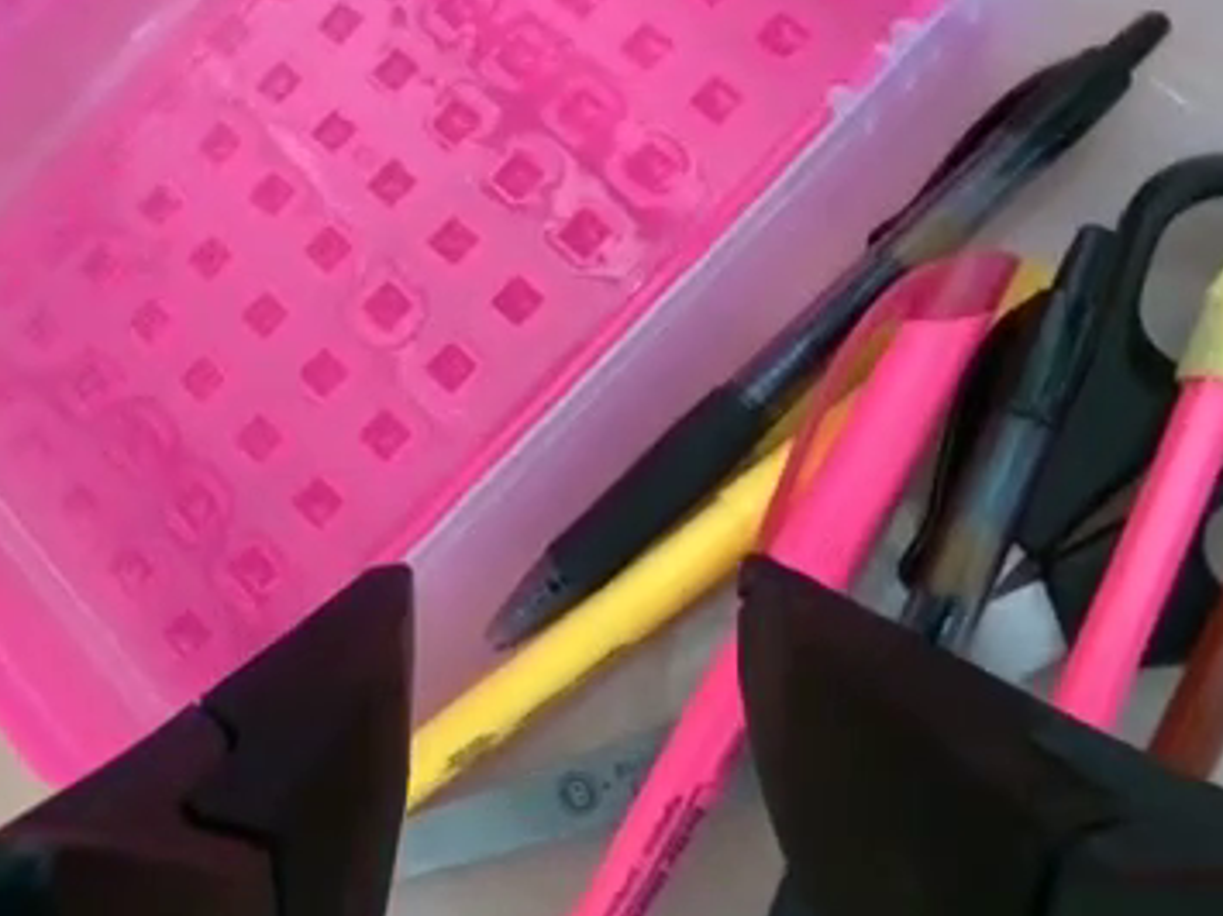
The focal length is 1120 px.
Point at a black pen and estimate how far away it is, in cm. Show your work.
Pixel: (1062, 101)
Edge pixels: (493, 641), (1151, 14)
Size in the image = √((1151 - 493)² + (641 - 14)²) = 909 px
Physical size ≈ 14.1 cm
Distance from the camera = focal length × physical size / size in the image = 1120 × 14.1 / 909 = 17.4 cm
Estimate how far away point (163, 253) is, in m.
0.224
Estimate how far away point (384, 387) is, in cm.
20.2
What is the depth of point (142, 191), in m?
0.231
